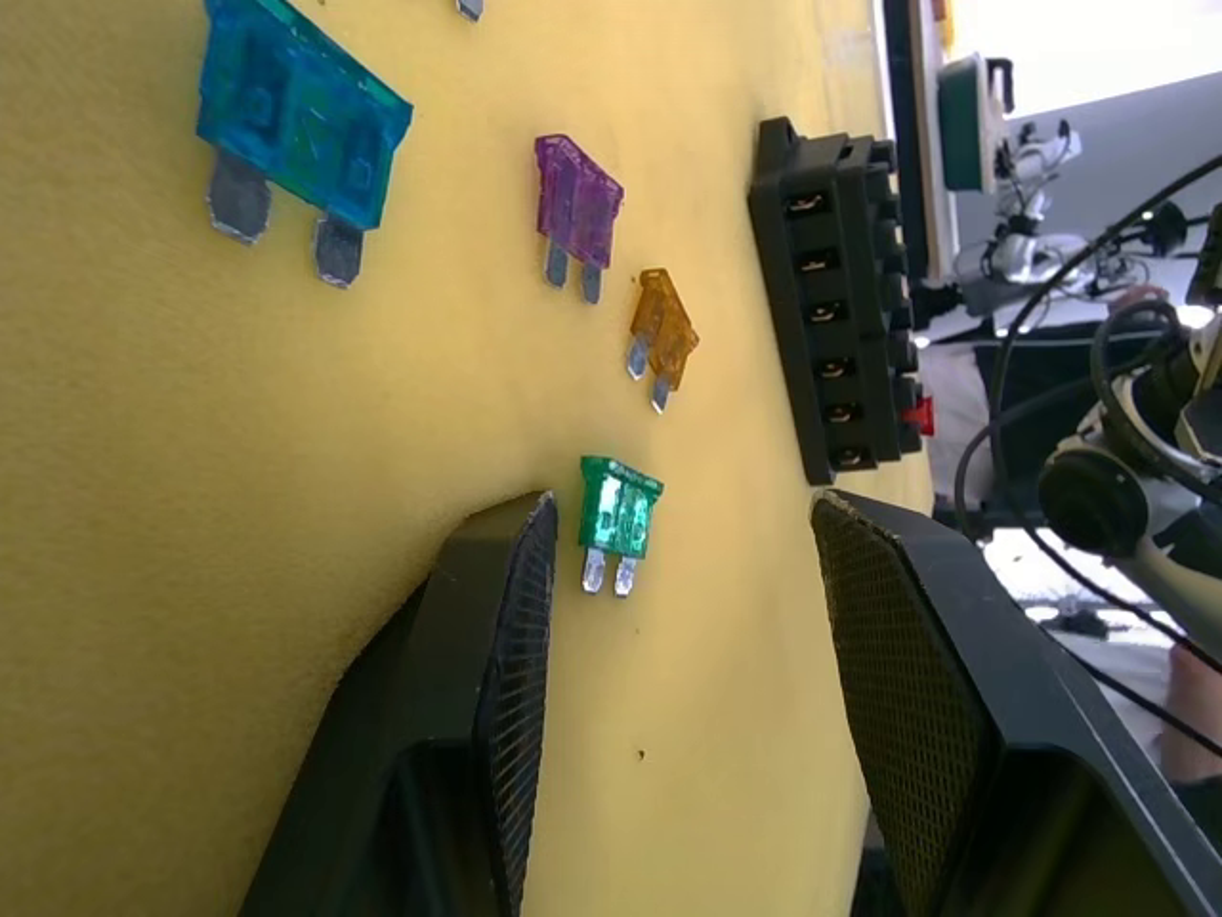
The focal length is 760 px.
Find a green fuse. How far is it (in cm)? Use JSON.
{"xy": [619, 512], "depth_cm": 11.5}
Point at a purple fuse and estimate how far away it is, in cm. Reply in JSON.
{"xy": [575, 201], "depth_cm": 11.1}
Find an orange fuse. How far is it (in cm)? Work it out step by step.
Location: (661, 325)
Edges: (653, 402), (672, 284)
Size in the image = sqrt((672 - 653)^2 + (402 - 284)^2) = 120 px
Actual size ≈ 2.2 cm
Distance = focal length * actual size / size in the image = 760 * 2.2 / 120 = 13.9 cm
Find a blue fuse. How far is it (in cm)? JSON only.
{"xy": [298, 119], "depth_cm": 6.8}
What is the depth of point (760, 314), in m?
0.20
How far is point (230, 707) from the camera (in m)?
0.06
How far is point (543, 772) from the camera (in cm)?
9.8
